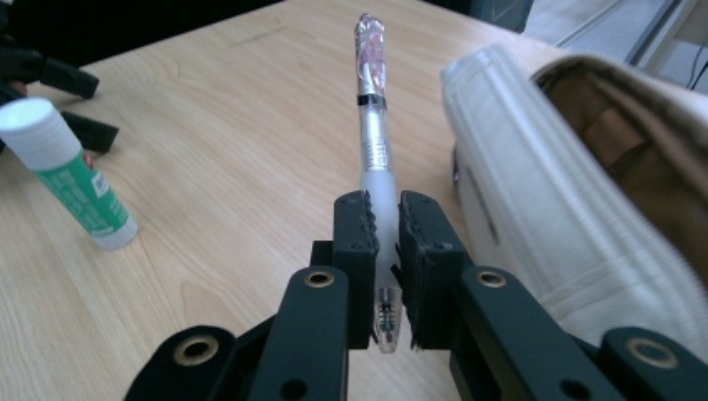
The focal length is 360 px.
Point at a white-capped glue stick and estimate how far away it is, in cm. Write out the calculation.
Location: (37, 136)
Endpoints: (50, 187), (86, 154)
Size in the image = sqrt((86 - 50)^2 + (187 - 154)^2) = 49 px
Actual size ≈ 2.4 cm
Distance from the camera = focal length * actual size / size in the image = 360 * 2.4 / 49 = 17.6 cm
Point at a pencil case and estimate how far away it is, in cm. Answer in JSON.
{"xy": [581, 151], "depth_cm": 11.8}
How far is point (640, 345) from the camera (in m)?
0.057
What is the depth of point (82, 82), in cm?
33.7
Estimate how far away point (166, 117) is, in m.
0.330
